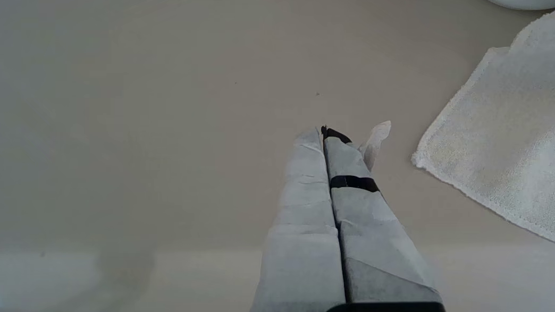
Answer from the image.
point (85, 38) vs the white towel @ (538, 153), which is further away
point (85, 38)
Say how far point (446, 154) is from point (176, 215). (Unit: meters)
approx. 0.189 meters
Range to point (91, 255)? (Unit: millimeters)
approx. 240 millimeters
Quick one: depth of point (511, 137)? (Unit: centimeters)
approx. 21.9 centimeters
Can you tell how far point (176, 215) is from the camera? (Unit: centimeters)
approx. 24.0 centimeters
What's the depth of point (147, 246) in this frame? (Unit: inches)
approx. 9.3 inches
